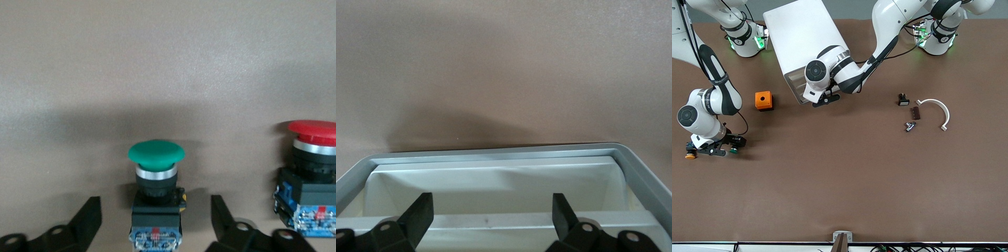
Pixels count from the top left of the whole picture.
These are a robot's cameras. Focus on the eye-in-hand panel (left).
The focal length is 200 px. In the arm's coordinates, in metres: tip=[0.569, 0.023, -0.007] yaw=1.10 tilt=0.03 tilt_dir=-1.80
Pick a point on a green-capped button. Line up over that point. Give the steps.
Green-capped button: pixel (156, 152)
Going straight down, the gripper lands at: (155, 200)
Gap right in the image: about 0.004 m
Gap up in the image: about 0.046 m
Image right, in the arm's axes = (cos(yaw), sin(yaw)) = (cos(1.10), sin(1.10)) = (0.454, 0.891)
Image up, in the arm's axes = (-sin(yaw), cos(yaw)) = (-0.891, 0.454)
Move = gap right * image right + gap up * image up = 0.004 * (0.454, 0.891) + 0.046 * (-0.891, 0.454) = (-0.039, 0.024) m
Target = tip + move = (0.569, 0.023) + (-0.039, 0.024) = (0.530, 0.047) m
Distance to move = sqrt((-0.039)^2 + 0.024^2) = 0.046 m
Already lined up (within 0.02 m)? 0.046 >= 0.02, so no
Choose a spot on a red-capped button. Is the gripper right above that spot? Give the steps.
Red-capped button: pixel (315, 158)
Going straight down, the gripper lands at: (155, 200)
Gap right in the image: about 0.107 m
Gap up in the image: about 0.042 m
Image right, in the arm's axes = (cos(yaw), sin(yaw)) = (cos(1.10), sin(1.10)) = (0.454, 0.891)
Image up, in the arm's axes = (-sin(yaw), cos(yaw)) = (-0.891, 0.454)
Move = gap right * image right + gap up * image up = 0.107 * (0.454, 0.891) + 0.042 * (-0.891, 0.454) = (0.011, 0.114) m
Target = tip + move = (0.569, 0.023) + (0.011, 0.114) = (0.580, 0.137) m
Distance to move = sqrt(0.011^2 + 0.114^2) = 0.115 m
Lined up (within 0.02 m)? 0.115 >= 0.02, so no
